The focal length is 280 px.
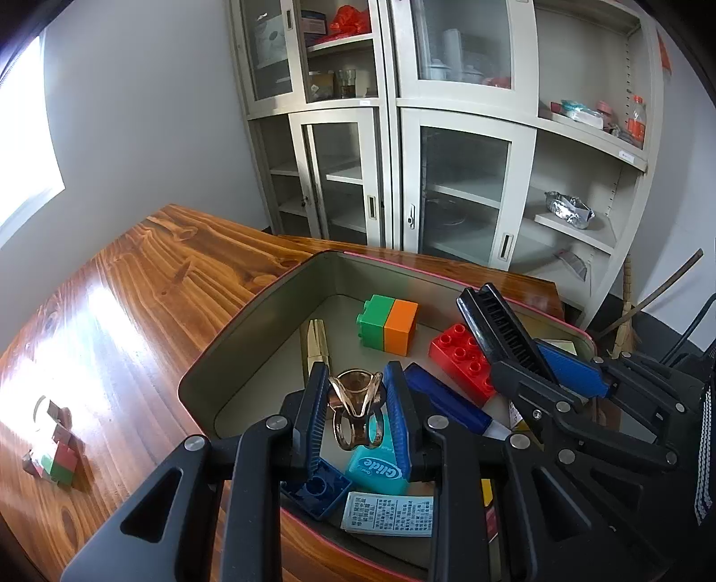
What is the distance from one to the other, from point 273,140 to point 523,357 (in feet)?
5.153

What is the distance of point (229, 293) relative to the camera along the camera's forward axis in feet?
0.987

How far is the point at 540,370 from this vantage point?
122mm

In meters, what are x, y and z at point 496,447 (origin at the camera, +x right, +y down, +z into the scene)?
(0.045, 0.046, 0.068)

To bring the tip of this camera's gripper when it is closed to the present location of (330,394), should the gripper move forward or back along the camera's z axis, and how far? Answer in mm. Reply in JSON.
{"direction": "back", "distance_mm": 28}

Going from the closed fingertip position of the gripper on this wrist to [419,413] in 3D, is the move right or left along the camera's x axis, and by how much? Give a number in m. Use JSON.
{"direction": "right", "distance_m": 0.023}

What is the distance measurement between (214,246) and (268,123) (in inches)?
47.34

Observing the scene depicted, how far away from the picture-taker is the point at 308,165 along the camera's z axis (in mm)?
1123

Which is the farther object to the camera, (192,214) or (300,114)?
(300,114)

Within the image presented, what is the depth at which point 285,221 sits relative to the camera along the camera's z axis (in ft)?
5.296

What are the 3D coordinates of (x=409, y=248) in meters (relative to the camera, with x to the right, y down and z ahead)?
(0.227, -0.204, 1.080)

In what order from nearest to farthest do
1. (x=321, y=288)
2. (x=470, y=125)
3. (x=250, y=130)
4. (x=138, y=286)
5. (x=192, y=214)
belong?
(x=321, y=288) → (x=138, y=286) → (x=192, y=214) → (x=470, y=125) → (x=250, y=130)

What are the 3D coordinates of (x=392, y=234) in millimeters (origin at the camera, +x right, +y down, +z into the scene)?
(157, -262, 1084)

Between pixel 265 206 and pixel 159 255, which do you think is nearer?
pixel 159 255

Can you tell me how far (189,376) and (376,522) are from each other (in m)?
0.143

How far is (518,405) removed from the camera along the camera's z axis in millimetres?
108

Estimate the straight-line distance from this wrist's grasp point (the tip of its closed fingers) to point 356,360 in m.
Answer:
0.092

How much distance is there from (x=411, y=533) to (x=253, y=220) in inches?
63.52

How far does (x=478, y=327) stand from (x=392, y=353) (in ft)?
0.307

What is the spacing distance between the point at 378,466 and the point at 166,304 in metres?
0.314

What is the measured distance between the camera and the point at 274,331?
0.224m

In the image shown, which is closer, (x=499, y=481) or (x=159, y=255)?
(x=499, y=481)

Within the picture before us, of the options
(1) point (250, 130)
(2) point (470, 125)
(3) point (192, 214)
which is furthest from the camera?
(1) point (250, 130)

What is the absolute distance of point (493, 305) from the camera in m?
0.146

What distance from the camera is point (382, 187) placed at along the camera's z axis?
0.996 m

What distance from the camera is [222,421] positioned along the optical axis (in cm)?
18.2

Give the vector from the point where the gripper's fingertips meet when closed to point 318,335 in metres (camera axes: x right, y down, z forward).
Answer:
(-0.028, -0.006, 0.086)
